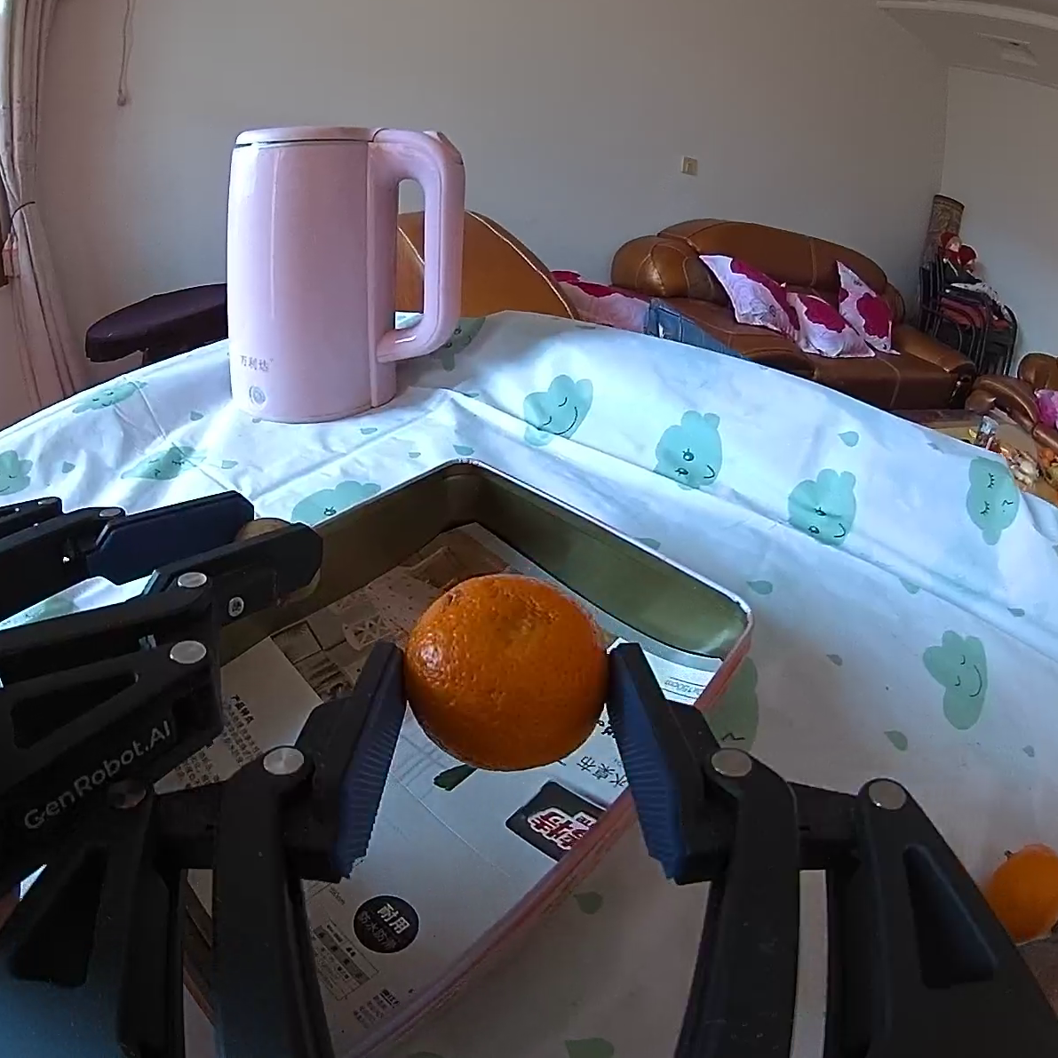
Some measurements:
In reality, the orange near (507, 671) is 4.3 cm wide.
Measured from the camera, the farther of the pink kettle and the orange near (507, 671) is the pink kettle.
